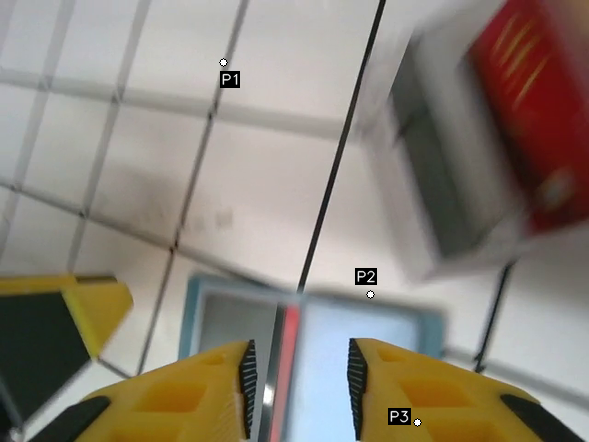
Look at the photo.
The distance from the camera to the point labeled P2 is 0.201 m.
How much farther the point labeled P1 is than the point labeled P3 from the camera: 0.203 m.
